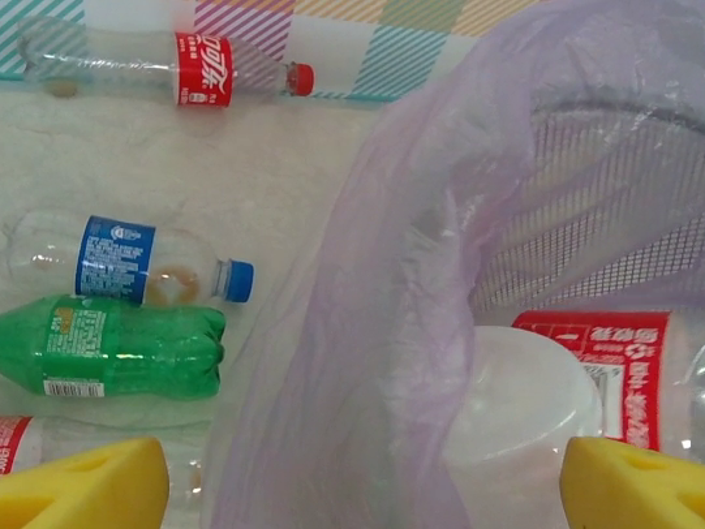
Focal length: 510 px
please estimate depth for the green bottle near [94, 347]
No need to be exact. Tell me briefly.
I'd say 29cm.

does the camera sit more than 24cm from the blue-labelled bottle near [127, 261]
yes

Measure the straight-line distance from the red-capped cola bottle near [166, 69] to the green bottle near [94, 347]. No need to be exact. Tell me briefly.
Around 27cm, point to point.

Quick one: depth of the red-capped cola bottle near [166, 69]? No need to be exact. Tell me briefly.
45cm, roughly.

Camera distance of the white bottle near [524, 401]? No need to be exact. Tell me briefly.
It's 11cm away.

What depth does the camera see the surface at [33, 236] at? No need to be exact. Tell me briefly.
That's 32cm.

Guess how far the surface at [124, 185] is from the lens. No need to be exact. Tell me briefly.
Close to 42cm.

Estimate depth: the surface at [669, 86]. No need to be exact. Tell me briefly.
I'd estimate 18cm.

